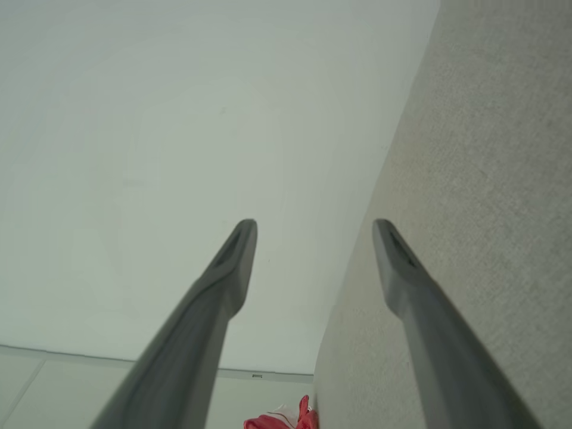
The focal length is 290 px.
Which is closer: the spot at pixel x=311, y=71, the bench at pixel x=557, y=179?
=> bench at pixel x=557, y=179
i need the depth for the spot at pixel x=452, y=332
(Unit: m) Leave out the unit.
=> 0.061
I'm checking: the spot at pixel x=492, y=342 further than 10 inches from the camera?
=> Nope
